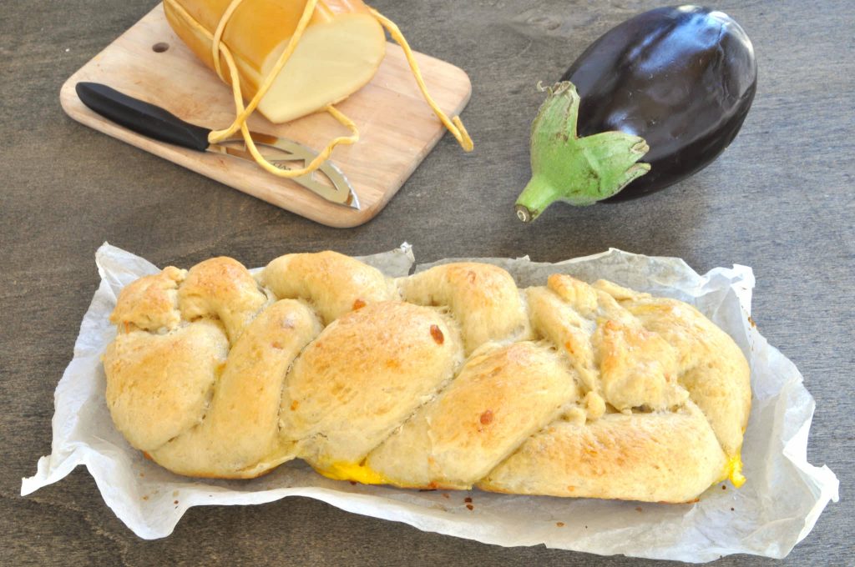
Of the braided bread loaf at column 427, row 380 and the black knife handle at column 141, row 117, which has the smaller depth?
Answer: the braided bread loaf
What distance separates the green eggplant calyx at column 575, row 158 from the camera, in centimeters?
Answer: approximately 73 centimeters
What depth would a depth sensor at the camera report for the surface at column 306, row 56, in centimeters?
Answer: approximately 79 centimeters
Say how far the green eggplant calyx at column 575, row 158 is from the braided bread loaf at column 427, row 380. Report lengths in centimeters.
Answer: approximately 19 centimeters
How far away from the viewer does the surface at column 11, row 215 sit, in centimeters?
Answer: approximately 79 centimeters
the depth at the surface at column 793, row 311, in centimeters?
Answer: approximately 74 centimeters
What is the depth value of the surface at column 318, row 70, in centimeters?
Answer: approximately 81 centimeters
